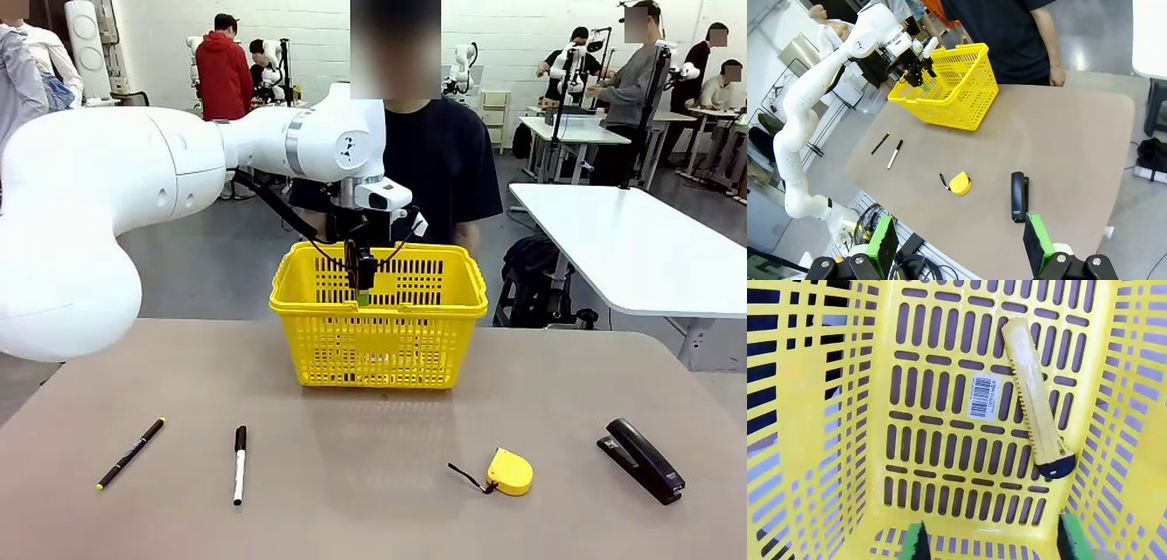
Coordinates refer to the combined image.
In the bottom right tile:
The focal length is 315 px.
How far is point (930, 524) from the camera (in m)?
0.311
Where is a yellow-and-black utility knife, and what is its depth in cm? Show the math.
Location: (1034, 398)
Edge pixels: (1006, 325), (1061, 478)
Apparent size = sqrt((1061 - 1006)**2 + (478 - 325)**2) = 163 px
Real size ~ 14.2 cm
Distance = focal length * real size / apparent size = 315 * 14.2 / 163 = 27.4 cm
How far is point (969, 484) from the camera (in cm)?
30.0
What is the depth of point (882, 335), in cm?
25.2
